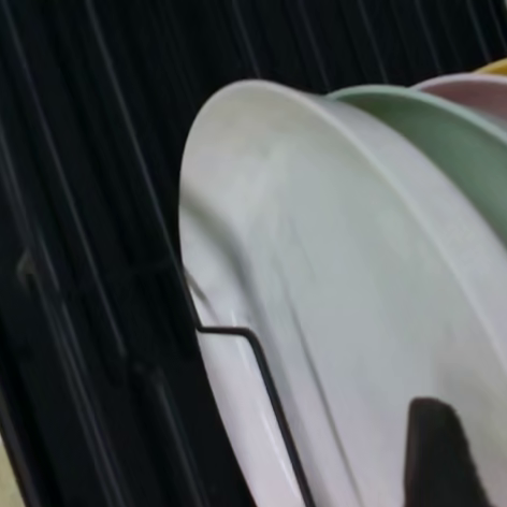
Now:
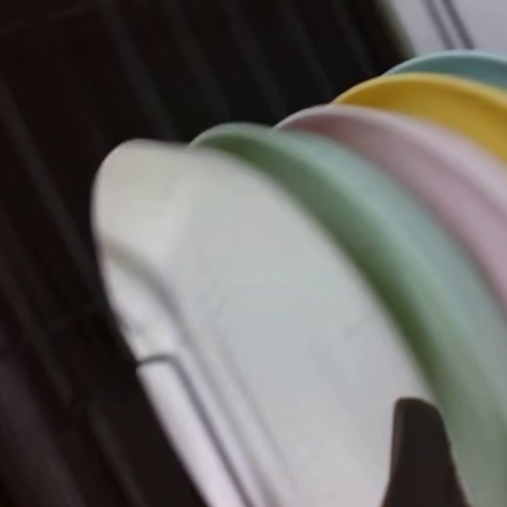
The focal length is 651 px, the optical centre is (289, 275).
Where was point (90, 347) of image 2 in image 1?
[149, 306]
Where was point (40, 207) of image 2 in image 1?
[121, 152]
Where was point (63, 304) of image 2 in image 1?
[129, 257]
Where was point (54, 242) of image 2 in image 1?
[130, 190]
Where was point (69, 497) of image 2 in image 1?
[103, 460]
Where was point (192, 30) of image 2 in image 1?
out of view
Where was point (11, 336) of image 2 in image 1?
[71, 281]
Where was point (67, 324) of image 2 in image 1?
[129, 279]
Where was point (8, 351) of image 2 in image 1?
[65, 296]
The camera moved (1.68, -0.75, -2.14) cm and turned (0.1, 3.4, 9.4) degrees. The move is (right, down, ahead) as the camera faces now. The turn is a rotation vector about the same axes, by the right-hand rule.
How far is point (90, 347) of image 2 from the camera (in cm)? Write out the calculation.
Same point in image 1: (149, 306)
Lens distortion: small
Without the rotation = (149, 306) rotated by (-0.1, -3.4, -9.4) degrees = (115, 334)
Disparity in x = 115 - 90 = 25 px
Pixels from centre = 115 - 289 = -174 px
Depth = (focal length * move right - pixels from centre * move ahead) / disparity = (651 * 1.68 - (-174) * (-2.14)) / 25 = (1093.68 - 372.36) / 25 = 721.32 / 25 = 28.9 cm
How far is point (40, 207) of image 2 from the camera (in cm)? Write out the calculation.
Same point in image 1: (121, 152)
Lens distortion: small
Without the rotation = (121, 152) rotated by (-0.1, -3.4, -9.4) degrees = (61, 184)
Disparity in y = 184 - 207 = -23 px
Pixels from centre = 184 - 275 = -91 px
Depth = (focal length * move down - pixels from centre * move ahead) / disparity = (651 * (-0.75) - (-91) * (-2.14)) / (-23) = (-488.25 - 194.74) / (-23) = -682.99 / (-23) = 29.7 cm
